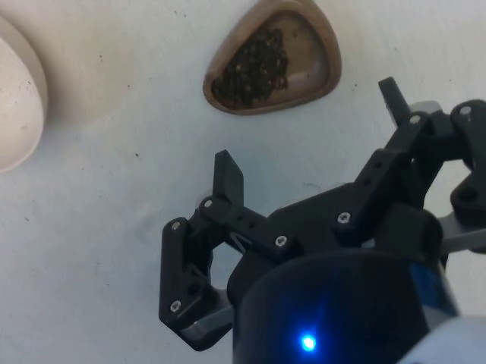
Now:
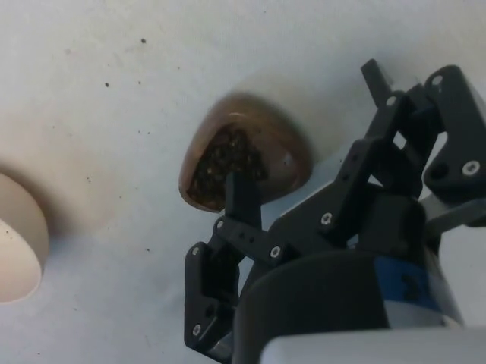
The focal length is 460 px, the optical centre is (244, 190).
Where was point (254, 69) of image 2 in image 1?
out of view
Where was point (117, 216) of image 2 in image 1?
[118, 109]
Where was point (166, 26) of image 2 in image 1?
out of view
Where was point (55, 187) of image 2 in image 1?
[61, 61]
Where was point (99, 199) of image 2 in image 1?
[105, 85]
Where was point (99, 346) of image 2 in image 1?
[38, 270]
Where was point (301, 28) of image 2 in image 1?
out of view
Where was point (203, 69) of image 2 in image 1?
out of view
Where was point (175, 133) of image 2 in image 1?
[213, 22]
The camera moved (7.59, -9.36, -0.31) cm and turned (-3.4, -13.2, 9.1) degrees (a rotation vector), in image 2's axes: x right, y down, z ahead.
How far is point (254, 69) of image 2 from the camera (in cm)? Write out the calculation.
Match in image 1: out of view, so can't triangulate
Depth by eye ≈ 26.9 cm
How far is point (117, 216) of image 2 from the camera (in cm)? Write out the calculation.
Match in image 1: (118, 109)
Lens distortion: small
Without the rotation = (118, 109) rotated by (3.4, 13.2, -9.1) degrees = (213, 96)
Disparity in y = 96 - 216 = -120 px
Pixels from centre = 96 - 190 = -94 px
Depth = (focal length × move down - pixels from centre × move ahead) / disparity = (460 × (-9.36) - (-94) × (-0.31)) / (-120) = (-4305.6 - 29.14) / (-120) = -4334.74 / (-120) = 36.1 cm
